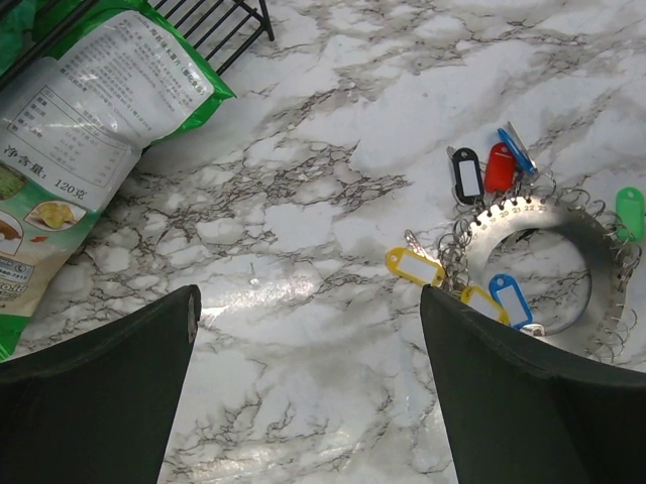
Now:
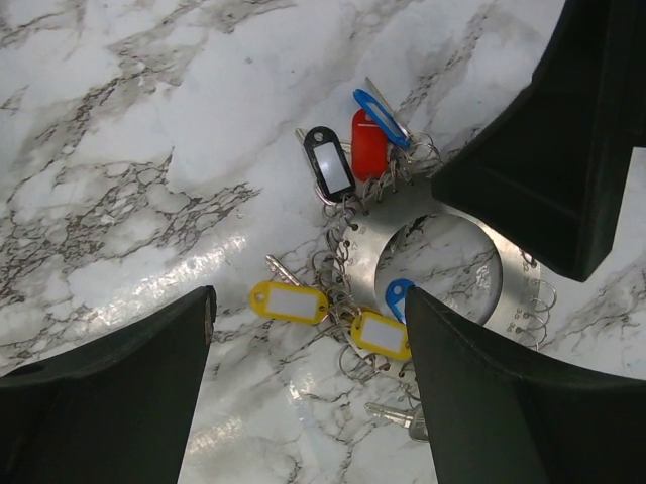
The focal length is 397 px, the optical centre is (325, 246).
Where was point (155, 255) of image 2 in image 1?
[328, 209]
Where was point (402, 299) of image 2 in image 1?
[502, 289]
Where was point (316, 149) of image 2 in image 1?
[460, 163]
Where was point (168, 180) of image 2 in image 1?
[350, 161]
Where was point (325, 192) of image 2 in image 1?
[460, 194]
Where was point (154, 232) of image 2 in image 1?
[331, 193]
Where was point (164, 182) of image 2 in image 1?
[347, 161]
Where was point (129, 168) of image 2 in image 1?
[326, 147]
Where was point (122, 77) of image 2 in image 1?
[338, 89]
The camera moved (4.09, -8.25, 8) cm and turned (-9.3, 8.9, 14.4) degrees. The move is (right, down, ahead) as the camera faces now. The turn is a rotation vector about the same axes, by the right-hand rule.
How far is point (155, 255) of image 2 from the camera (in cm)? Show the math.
Same point in image 1: (328, 209)
Lens distortion: small
With the camera's turn undone = (328, 209) rotated by (9.3, -8.9, -14.4) degrees = (248, 150)
Disparity in y = 150 - 255 = -105 px
Pixels from centre = 150 - 246 = -96 px
Depth = (focal length × move down - pixels from centre × move ahead) / disparity = (397 × (-8.25) - (-96) × 8) / (-105) = (-3275.25 - (-768)) / (-105) = -2507.25 / (-105) = 23.9 cm
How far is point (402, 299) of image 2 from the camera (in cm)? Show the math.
Same point in image 1: (502, 289)
Lens distortion: small
With the camera's turn undone = (502, 289) rotated by (9.3, -8.9, -14.4) degrees = (430, 189)
Disparity in y = 189 - 299 = -110 px
Pixels from centre = 189 - 246 = -57 px
Depth = (focal length × move down - pixels from centre × move ahead) / disparity = (397 × (-8.25) - (-57) × 8) / (-110) = (-3275.25 - (-456)) / (-110) = -2819.25 / (-110) = 25.6 cm
